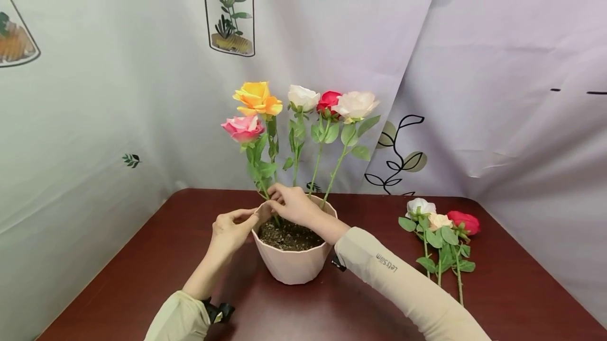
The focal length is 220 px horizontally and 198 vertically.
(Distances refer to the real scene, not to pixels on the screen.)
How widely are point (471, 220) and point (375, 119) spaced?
41.0cm

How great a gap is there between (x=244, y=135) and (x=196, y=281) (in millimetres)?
256

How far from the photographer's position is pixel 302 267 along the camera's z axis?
38.9cm

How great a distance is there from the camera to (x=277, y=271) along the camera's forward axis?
413mm

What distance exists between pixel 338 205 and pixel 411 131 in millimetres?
331

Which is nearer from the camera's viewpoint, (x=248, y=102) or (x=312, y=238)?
(x=248, y=102)

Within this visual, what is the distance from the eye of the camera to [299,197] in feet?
1.334

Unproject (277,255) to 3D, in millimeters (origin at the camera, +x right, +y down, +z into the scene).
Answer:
(-52, 158, 369)

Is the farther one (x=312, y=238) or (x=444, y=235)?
(x=444, y=235)

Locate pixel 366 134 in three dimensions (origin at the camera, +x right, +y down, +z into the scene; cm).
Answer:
(15.1, -10.6, 56.2)

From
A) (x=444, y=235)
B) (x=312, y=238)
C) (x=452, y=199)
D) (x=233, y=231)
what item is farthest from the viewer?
(x=452, y=199)

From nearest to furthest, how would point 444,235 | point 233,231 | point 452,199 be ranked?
1. point 233,231
2. point 444,235
3. point 452,199

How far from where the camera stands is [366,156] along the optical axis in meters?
0.468

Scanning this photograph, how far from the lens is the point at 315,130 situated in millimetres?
486

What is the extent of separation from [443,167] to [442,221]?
179 mm

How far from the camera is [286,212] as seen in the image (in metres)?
0.405

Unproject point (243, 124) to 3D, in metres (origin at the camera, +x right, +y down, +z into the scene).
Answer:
(-0.112, -0.089, 0.376)

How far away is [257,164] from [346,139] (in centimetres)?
18.7

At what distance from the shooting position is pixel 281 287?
45.7 centimetres

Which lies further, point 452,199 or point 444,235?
point 452,199

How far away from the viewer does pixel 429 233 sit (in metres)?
0.547

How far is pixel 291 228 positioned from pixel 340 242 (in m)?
0.162

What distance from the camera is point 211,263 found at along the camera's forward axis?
0.331 meters
